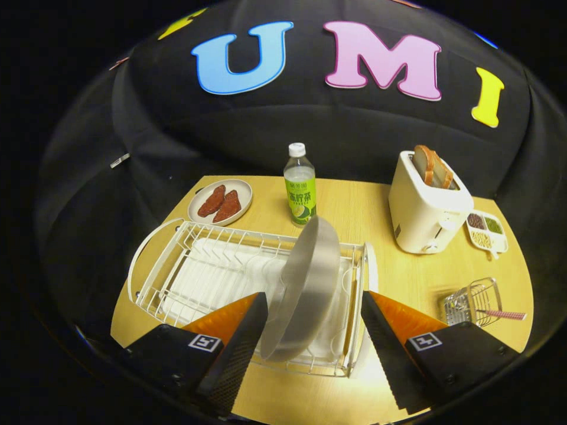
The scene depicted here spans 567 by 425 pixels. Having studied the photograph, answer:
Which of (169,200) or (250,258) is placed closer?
(250,258)

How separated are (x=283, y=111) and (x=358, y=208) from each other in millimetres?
379

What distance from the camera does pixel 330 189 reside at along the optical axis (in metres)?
0.531

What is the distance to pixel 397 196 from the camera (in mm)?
376

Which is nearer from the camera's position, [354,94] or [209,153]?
[354,94]

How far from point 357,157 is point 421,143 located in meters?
0.225

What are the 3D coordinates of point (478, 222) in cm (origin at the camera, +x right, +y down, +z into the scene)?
(51.6, 2.3, 32.1)

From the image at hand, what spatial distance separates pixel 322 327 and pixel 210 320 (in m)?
0.229

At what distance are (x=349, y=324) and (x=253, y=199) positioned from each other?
0.431 metres

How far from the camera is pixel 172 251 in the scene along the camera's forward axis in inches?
16.91

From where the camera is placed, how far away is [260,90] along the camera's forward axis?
444 millimetres

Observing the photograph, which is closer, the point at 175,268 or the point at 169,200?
the point at 175,268

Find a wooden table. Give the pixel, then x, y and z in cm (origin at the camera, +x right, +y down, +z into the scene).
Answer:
(360, 206), at (19.2, -1.7, 45.8)

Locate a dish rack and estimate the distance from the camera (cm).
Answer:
[201, 271], 37.5 cm

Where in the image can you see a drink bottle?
(299, 186)

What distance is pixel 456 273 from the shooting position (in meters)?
0.258

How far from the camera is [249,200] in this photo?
0.498 metres

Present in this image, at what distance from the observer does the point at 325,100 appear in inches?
17.30

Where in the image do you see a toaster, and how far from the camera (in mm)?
[425, 212], 255 mm

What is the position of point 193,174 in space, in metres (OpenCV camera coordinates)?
(-0.390, -0.185, 0.751)

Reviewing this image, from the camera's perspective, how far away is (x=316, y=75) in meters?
0.385

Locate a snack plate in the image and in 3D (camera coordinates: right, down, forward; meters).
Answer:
(220,202), at (-0.180, -0.034, 0.530)
